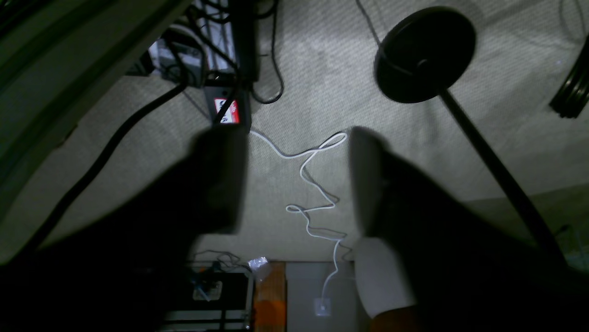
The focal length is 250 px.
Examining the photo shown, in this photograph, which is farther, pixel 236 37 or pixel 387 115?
pixel 387 115

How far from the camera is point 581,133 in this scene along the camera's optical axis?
0.752 metres

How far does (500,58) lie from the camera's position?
569 millimetres

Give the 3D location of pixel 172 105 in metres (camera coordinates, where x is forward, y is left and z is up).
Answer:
(0.652, 0.317, 0.158)

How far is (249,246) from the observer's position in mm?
1283

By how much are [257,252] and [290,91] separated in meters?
0.980

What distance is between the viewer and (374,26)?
512mm

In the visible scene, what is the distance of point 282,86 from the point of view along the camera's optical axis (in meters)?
0.612

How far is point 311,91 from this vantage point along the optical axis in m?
0.625

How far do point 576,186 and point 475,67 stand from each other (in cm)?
84.7

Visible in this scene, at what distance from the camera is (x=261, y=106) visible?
2.153 ft

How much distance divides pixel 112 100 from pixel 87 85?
0.599 m

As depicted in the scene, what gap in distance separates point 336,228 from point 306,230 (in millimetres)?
137

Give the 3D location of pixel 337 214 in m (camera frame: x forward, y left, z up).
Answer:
(1.073, -0.182, -0.203)

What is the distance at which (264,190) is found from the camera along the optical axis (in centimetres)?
93.9

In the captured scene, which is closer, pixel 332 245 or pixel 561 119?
pixel 561 119

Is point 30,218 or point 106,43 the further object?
point 30,218
